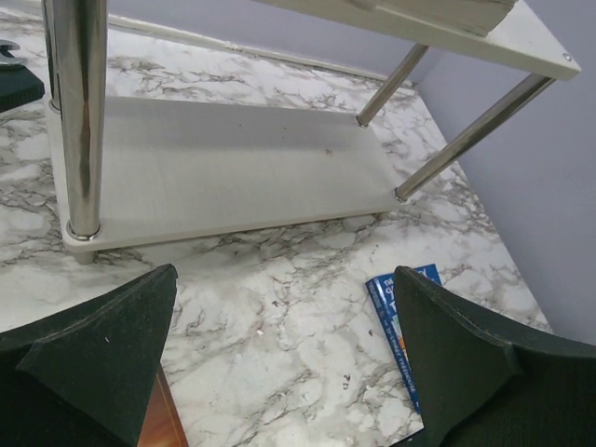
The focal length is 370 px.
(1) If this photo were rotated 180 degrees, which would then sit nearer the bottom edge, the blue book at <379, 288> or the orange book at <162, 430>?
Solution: The blue book
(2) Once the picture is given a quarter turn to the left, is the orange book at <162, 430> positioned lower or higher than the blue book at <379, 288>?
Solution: Lower
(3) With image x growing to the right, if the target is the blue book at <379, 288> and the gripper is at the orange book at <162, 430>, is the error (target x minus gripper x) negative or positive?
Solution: Positive
